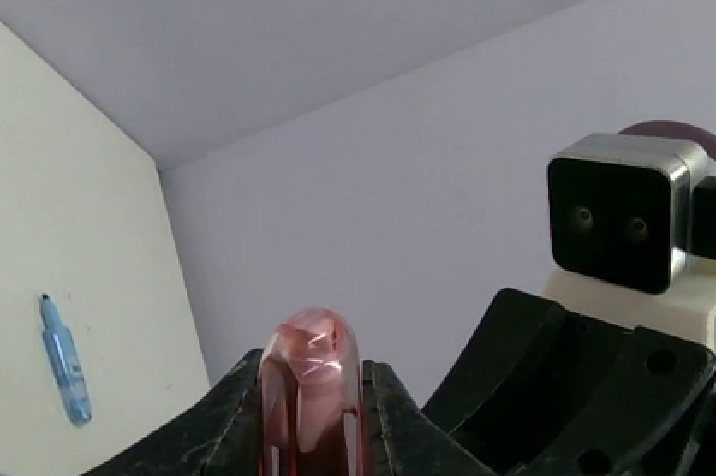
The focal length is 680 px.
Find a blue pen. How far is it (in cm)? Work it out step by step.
Position in the image: (62, 365)
Opposite edges: (43, 294), (85, 425)
Size in pixels = √((85 − 43)² + (425 − 294)²) = 138 px
True size ≈ 11.4 cm
Depth = focal length × true size ÷ size in pixels = 680 × 11.4 ÷ 138 = 56.2 cm
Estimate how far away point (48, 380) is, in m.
0.531
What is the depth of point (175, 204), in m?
1.000
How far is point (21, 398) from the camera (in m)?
0.491
